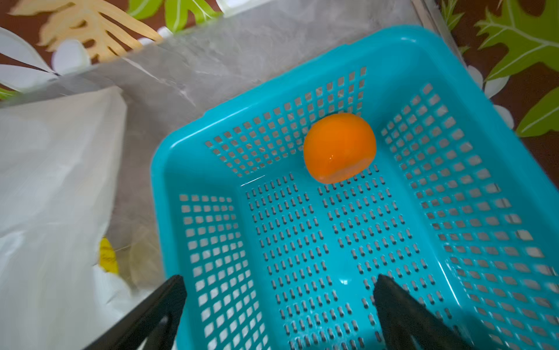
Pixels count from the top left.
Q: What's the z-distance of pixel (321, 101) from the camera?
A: approx. 7.4 in
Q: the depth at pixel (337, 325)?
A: approx. 8.2 in
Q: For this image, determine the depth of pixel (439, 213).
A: approx. 7.5 in
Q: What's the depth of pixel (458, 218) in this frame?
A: approx. 6.8 in
